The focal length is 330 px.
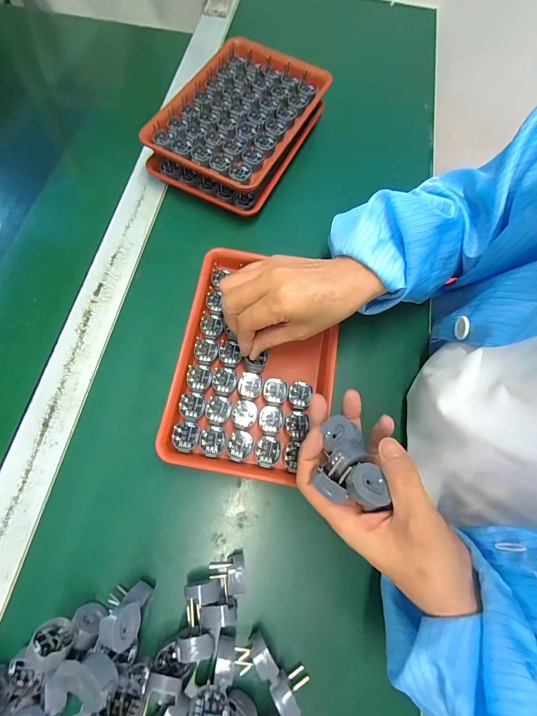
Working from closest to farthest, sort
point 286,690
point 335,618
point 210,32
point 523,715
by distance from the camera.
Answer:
point 523,715 → point 286,690 → point 335,618 → point 210,32

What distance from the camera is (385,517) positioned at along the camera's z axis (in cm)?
22.5

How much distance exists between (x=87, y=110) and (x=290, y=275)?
860mm

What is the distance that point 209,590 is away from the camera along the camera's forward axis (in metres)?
0.25

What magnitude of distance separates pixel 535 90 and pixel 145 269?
0.90 m

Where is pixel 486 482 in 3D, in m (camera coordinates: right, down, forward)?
(0.162, 0.094, 0.255)

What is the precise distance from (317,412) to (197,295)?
0.18m

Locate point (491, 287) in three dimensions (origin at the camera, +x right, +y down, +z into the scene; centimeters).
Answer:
(18.6, -5.9, 28.9)

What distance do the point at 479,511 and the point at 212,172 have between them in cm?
41.3

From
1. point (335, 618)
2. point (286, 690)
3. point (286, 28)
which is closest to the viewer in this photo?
point (286, 690)

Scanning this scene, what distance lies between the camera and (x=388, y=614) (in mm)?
252

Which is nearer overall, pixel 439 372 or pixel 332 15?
pixel 439 372

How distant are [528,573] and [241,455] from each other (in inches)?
8.43

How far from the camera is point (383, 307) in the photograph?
1.103 feet

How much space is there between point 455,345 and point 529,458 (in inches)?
4.33

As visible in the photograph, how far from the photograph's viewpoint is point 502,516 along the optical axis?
246 millimetres

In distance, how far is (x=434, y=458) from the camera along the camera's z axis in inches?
11.26

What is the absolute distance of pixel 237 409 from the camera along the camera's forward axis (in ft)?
1.05

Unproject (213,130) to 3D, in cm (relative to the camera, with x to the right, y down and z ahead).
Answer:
(-7.1, -28.2, 40.3)

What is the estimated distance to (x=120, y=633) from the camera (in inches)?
8.63

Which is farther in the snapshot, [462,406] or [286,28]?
[286,28]

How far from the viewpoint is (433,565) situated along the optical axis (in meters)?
0.20

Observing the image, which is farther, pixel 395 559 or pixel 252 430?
pixel 252 430
